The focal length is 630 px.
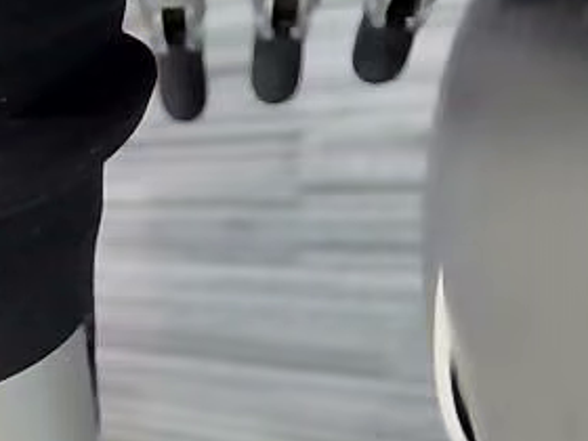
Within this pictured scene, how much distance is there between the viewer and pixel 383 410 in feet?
1.834

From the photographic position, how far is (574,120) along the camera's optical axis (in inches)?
5.56

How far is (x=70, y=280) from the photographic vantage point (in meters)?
0.071

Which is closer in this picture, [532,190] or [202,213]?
[532,190]

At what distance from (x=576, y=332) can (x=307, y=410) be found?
1.528ft

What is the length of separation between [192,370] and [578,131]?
53.1cm

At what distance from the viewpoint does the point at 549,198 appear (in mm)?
145

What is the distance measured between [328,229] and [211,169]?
13.8 centimetres

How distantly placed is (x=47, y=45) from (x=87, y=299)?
3.7cm

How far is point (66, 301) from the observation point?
0.232 feet

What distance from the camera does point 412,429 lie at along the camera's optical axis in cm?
55.0

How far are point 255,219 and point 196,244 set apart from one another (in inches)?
2.68

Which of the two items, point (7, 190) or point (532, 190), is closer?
point (7, 190)

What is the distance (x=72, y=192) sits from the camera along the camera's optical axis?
0.062m

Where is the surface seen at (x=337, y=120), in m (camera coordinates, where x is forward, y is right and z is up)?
(0.594, 0.041, 0.095)

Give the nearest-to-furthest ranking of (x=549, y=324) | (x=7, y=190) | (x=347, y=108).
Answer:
(x=7, y=190)
(x=549, y=324)
(x=347, y=108)

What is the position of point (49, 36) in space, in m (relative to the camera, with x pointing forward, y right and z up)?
(0.052, -0.021, 0.016)

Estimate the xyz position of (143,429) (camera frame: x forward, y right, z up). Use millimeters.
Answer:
(628, -150, -209)

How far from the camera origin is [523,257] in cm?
15.0

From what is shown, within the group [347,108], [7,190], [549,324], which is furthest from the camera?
[347,108]

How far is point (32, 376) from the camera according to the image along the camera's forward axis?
6.9 centimetres

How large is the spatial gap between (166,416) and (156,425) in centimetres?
1.5
